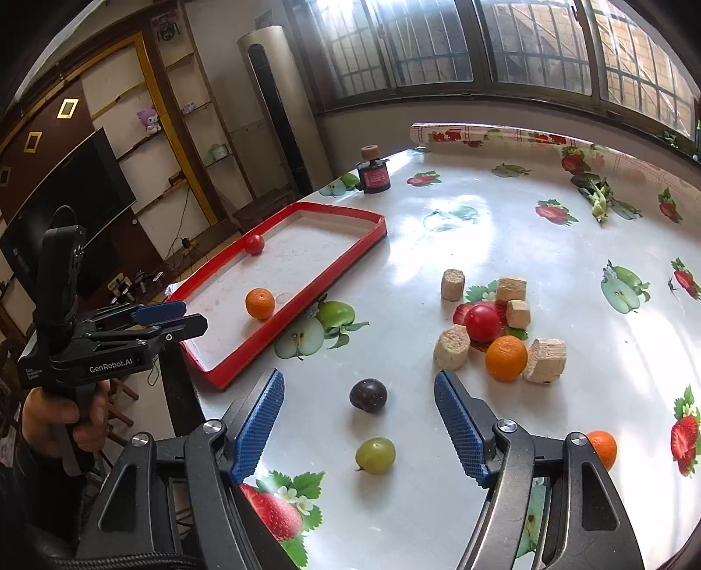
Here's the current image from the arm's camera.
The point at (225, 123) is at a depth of 152 centimetres.
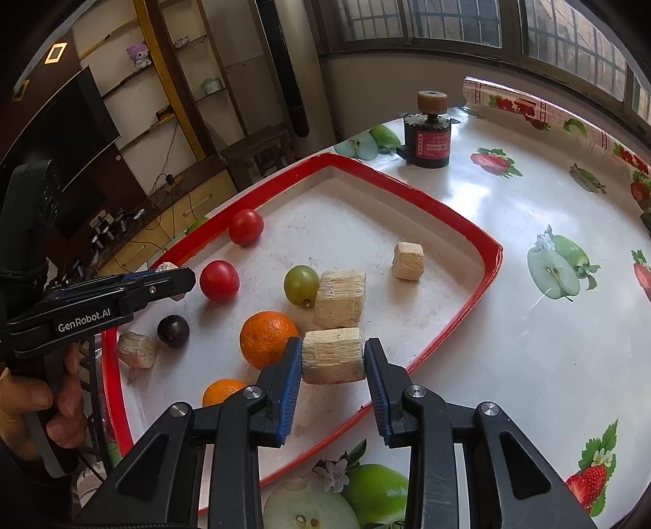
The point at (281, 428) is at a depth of 7 centimetres.
